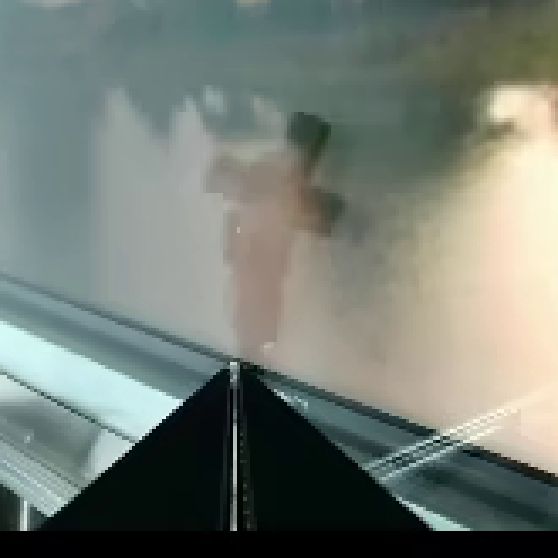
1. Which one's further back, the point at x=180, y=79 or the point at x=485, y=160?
the point at x=180, y=79
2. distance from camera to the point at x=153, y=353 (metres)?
0.48m
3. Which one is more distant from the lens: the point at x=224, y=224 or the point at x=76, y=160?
the point at x=76, y=160
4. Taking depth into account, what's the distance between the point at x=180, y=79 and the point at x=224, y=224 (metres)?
0.09m
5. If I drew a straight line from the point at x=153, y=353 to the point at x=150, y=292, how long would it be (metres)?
0.04m
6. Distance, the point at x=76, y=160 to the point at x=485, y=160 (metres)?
0.29m
